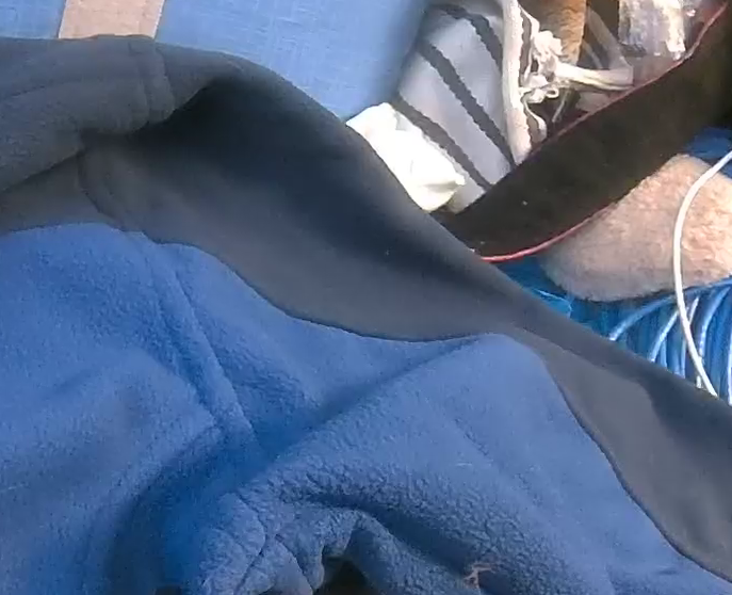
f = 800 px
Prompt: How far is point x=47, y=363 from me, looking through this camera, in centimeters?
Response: 17 cm

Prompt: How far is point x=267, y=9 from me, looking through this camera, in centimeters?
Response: 32 cm

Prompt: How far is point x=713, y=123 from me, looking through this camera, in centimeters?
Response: 40 cm

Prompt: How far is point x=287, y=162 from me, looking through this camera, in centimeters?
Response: 26 cm

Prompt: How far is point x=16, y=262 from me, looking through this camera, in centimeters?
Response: 20 cm

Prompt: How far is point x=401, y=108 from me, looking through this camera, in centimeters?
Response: 40 cm

